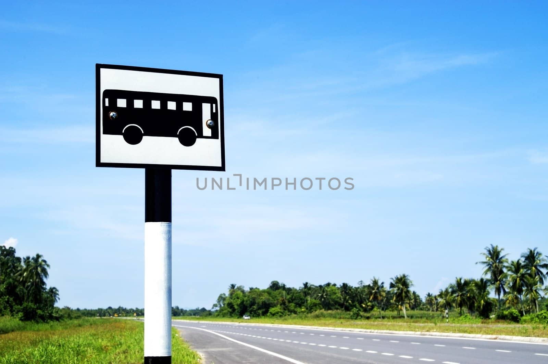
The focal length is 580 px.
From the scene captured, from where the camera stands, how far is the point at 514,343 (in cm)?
2338

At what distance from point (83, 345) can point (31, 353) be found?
546cm

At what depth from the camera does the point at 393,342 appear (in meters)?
26.9

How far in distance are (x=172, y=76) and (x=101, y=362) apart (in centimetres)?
1467

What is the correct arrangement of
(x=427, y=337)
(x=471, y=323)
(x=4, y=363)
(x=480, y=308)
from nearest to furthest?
(x=4, y=363) → (x=427, y=337) → (x=471, y=323) → (x=480, y=308)

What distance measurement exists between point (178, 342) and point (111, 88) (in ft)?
82.7

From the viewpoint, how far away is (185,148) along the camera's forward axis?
3818 mm

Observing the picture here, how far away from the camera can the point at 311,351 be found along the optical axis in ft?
75.2

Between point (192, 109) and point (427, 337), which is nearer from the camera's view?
point (192, 109)

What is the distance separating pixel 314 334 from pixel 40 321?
47.6 meters

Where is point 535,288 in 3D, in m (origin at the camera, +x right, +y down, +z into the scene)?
(35.53, 14.51, 78.94)

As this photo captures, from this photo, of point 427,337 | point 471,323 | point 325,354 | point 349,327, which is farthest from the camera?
point 471,323

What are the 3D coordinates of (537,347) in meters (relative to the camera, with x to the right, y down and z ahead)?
(9.52, 5.97, 20.97)

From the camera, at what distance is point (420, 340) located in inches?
1117

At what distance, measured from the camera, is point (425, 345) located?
24.4 meters

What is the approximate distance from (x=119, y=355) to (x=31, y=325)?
2036 inches

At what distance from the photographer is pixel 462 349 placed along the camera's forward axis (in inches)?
824

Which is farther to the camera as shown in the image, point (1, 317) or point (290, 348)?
point (1, 317)

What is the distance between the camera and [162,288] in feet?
11.9

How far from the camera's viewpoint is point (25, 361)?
17547mm

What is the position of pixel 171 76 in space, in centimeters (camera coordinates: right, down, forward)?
(-68, -71, 386)

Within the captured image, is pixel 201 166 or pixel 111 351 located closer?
pixel 201 166

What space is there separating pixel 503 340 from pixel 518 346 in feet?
14.1
